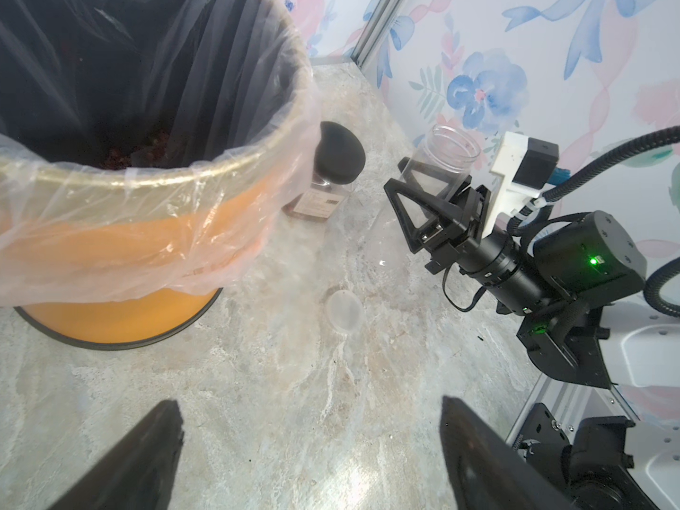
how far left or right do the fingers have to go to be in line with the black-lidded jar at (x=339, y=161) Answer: right 3.4 centimeters
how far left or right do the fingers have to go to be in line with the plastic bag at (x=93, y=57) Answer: left 19.2 centimeters
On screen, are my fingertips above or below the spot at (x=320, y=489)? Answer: above
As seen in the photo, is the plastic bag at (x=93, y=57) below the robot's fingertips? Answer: no
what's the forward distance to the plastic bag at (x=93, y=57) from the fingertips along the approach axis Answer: 25.0 centimeters
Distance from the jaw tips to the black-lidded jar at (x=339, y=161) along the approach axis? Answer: 33.5 centimeters
